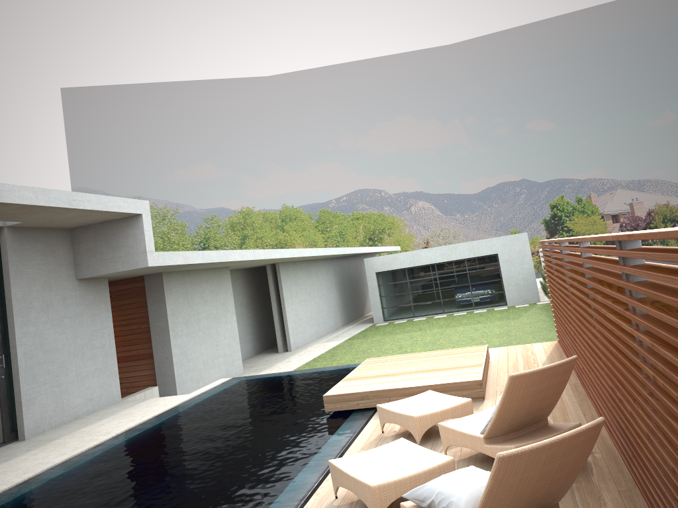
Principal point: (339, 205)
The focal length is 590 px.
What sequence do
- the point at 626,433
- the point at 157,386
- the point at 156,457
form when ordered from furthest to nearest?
the point at 157,386 → the point at 156,457 → the point at 626,433

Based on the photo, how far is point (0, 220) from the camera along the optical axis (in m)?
8.58

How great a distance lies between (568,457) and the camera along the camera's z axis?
2.98m

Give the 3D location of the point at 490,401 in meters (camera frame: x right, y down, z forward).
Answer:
(1.77, 2.30, 6.82)

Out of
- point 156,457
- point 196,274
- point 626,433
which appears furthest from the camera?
point 196,274

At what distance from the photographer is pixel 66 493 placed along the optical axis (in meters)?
5.90

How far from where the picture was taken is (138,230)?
1013 cm

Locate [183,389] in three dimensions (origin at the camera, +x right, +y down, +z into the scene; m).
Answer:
(-3.45, 4.12, 13.02)

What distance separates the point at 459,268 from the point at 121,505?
2008cm

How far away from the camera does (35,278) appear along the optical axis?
9.53 m

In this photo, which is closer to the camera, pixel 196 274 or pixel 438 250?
pixel 196 274

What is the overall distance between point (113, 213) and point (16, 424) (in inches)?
138

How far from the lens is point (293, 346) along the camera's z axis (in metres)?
19.7

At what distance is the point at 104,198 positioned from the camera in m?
9.22

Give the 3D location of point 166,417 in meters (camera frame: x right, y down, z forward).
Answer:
(-2.61, 3.22, 8.84)

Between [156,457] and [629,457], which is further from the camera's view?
[156,457]

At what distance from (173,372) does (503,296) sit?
48.9 feet

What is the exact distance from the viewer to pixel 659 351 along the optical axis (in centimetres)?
259

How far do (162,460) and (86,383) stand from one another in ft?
14.4

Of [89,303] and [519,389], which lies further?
[89,303]

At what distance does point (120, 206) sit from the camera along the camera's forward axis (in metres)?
9.57

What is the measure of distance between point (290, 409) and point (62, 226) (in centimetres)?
522

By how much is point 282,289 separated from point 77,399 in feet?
33.1
